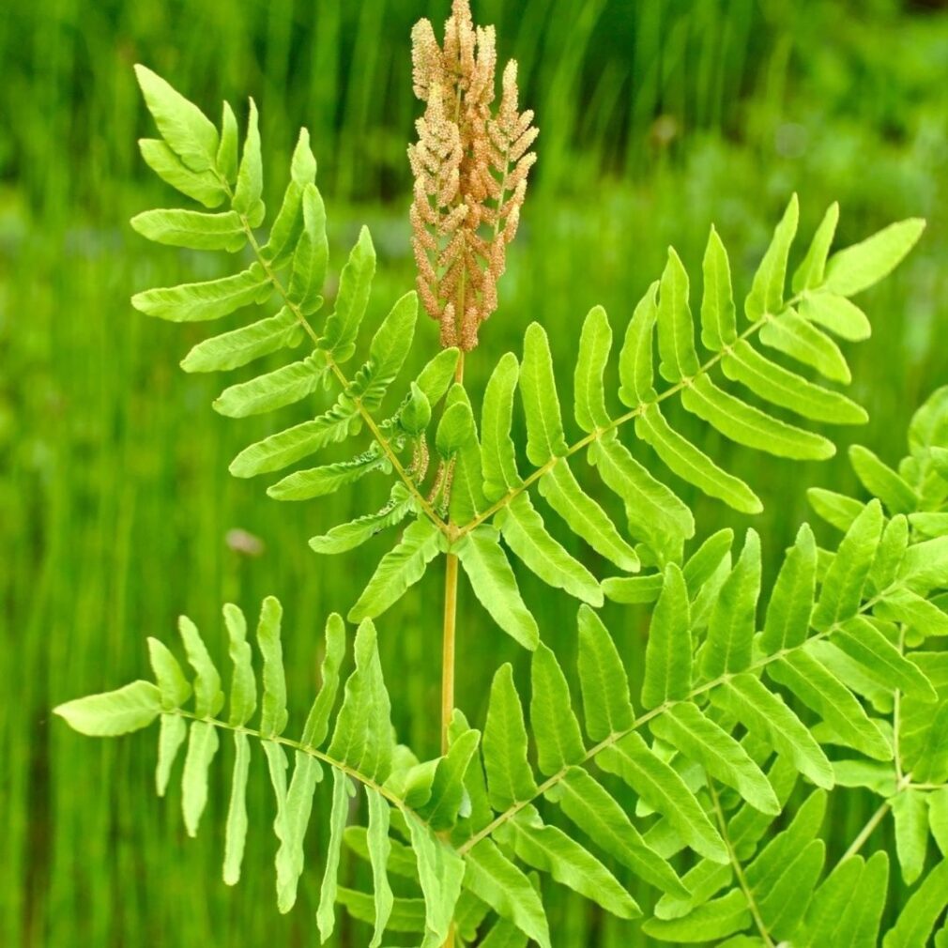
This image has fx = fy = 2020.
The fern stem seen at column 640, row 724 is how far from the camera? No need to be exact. 66 cm
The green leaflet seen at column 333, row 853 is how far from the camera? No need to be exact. 60 cm
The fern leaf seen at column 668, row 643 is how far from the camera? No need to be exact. 64 cm
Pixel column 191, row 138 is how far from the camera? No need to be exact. 61 cm
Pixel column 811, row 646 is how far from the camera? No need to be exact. 66 cm
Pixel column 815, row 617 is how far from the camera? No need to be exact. 66 cm
